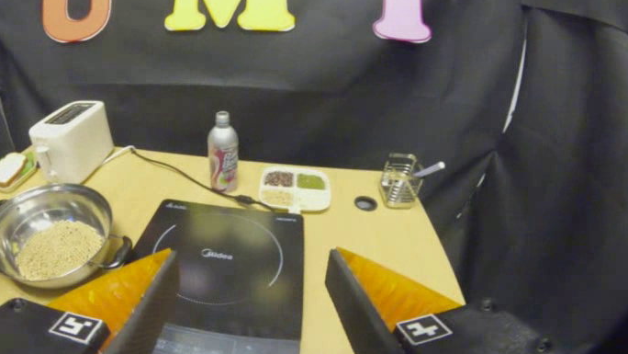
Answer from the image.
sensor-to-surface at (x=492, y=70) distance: 69.2 cm.
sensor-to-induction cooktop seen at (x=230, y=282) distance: 37.7 cm.
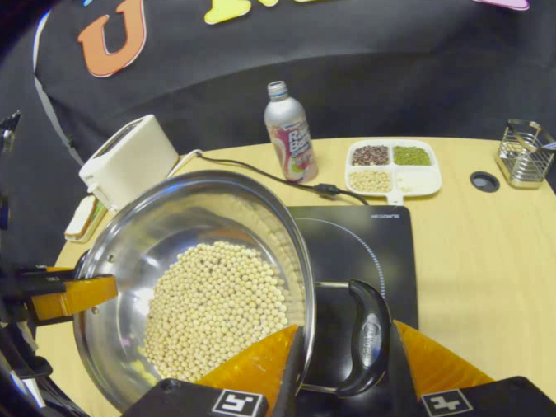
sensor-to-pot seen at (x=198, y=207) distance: 24.6 cm.
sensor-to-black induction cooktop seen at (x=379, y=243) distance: 27.0 cm.
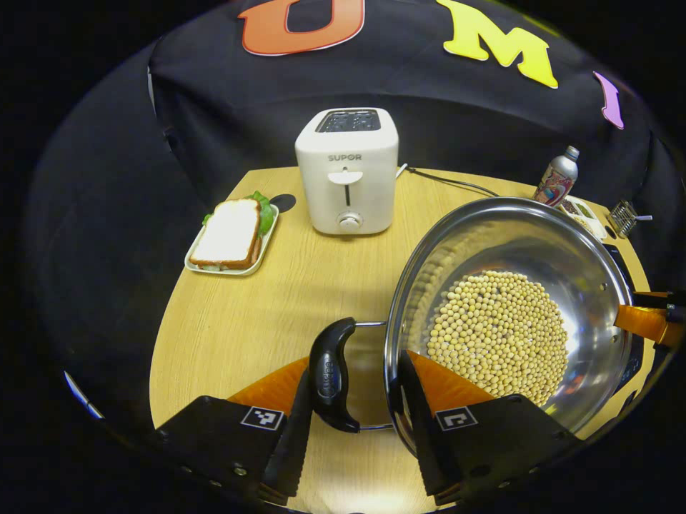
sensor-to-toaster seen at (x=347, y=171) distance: 23.1 cm.
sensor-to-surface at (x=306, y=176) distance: 25.0 cm.
